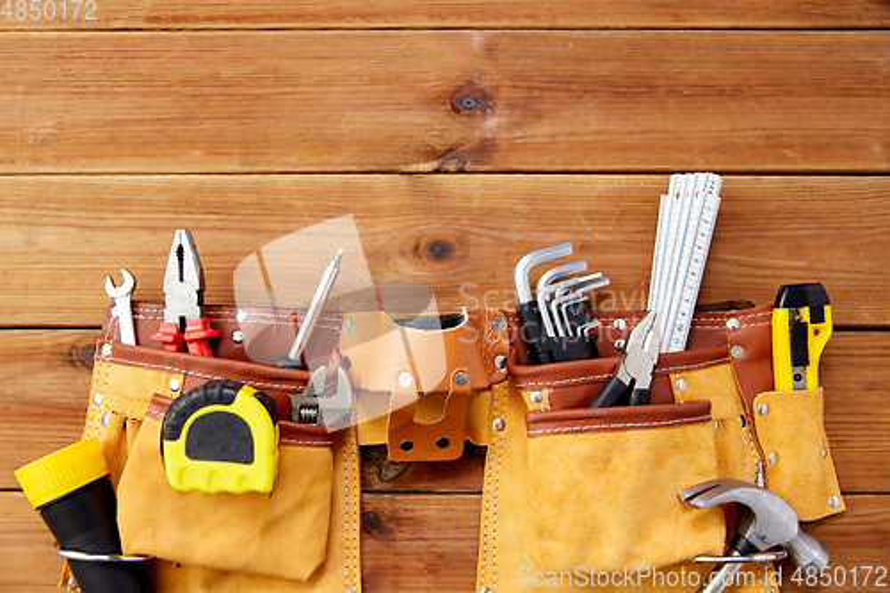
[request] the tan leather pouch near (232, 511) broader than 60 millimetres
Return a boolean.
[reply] True
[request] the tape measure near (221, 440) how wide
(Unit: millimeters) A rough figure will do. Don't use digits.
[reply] Seventy-six millimetres
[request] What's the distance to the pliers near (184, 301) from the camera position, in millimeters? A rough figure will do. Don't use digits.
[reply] Five hundred twenty-two millimetres
